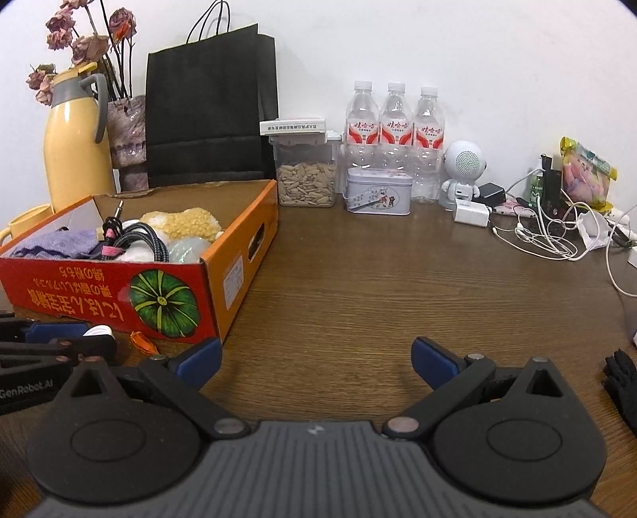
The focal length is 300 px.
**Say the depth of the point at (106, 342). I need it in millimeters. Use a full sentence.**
The point at (106, 342) sits 159 millimeters from the camera.

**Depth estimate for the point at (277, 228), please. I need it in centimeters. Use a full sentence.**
The distance between the lens and the point at (277, 228) is 41.0 centimeters.

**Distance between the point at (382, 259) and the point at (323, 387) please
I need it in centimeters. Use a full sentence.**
Measured point to point, the point at (382, 259) and the point at (323, 387) are 18.7 centimeters apart.

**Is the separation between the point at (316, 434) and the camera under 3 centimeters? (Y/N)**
N

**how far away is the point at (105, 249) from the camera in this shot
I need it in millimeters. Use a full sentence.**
The camera is separated from the point at (105, 249) by 220 millimeters.

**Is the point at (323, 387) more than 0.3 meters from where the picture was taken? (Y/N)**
N

